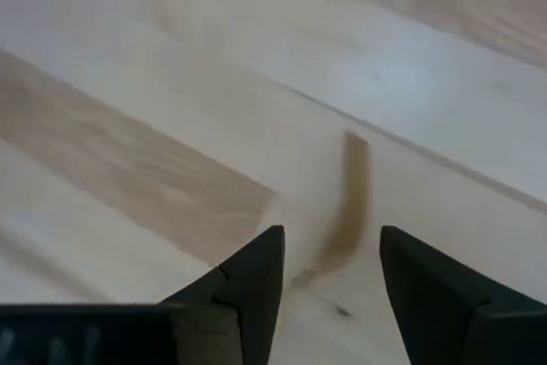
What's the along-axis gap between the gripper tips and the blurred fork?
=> 33 mm.
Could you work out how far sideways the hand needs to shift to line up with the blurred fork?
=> Right: 9 mm.
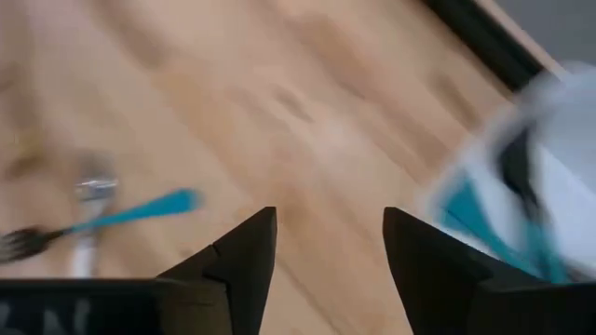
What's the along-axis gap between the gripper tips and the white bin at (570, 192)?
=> 124 mm.
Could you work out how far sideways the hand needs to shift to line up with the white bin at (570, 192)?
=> Right: 203 mm.
